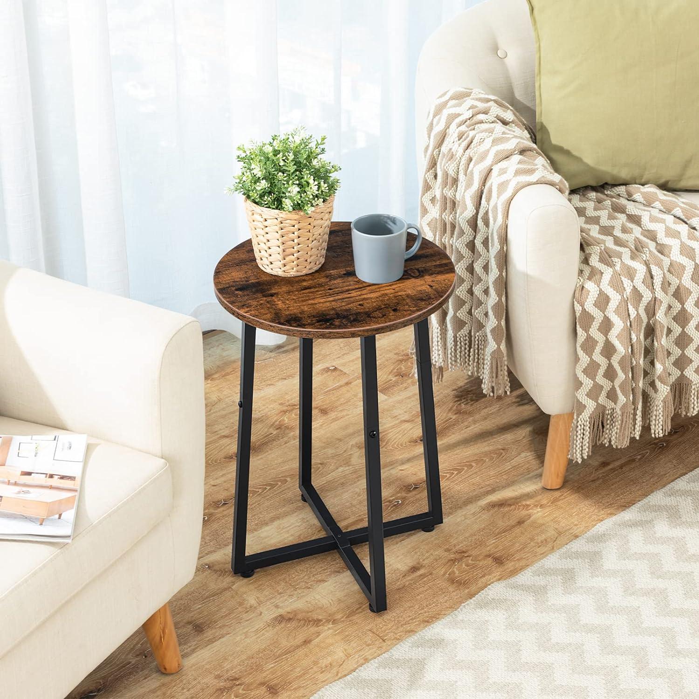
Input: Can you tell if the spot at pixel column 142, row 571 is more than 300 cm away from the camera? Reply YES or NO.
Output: NO
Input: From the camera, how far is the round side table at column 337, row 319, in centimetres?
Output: 194.8 cm
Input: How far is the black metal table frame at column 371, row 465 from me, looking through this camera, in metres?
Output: 2.060 m
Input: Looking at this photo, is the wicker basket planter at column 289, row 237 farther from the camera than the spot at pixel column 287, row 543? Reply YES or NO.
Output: NO
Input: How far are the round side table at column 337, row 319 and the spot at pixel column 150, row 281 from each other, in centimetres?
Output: 102.6 cm
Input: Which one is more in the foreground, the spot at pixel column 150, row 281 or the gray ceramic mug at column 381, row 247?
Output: The gray ceramic mug at column 381, row 247
